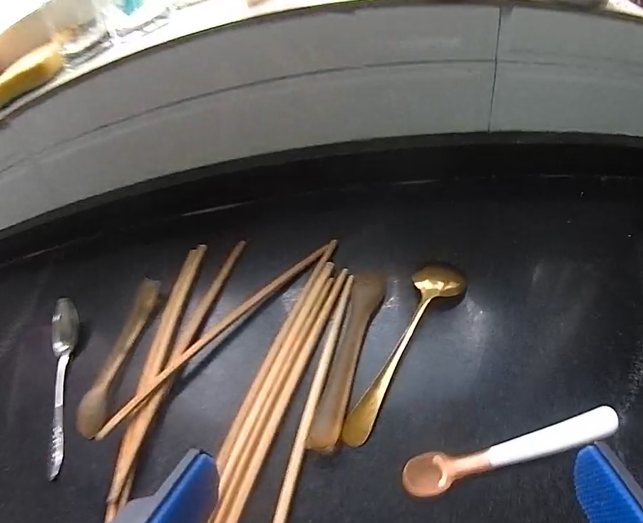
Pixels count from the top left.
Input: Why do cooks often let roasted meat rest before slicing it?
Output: Resting helps the meat keep more of its juices when it is cut.
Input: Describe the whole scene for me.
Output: Wooden chopsticks and an assortment of spoons are spread out on a black surface. A grey wall or panel rises behind them, with a bright ledge holding a few items at the top left. Two blue gripper tips show at the bottom and right edges.
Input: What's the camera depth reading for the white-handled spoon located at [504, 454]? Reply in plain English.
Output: 23.0 cm or so.
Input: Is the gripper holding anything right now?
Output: No, the gripper is open with nothing held between its blue tips.
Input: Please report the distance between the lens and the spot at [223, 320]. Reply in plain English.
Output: Somewhere near 32.7 cm.
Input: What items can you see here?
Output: There are several metal and wooden spoons, a bunch of wooden chopsticks, a dark surface, a grey wall and the blue tips of the gripper.
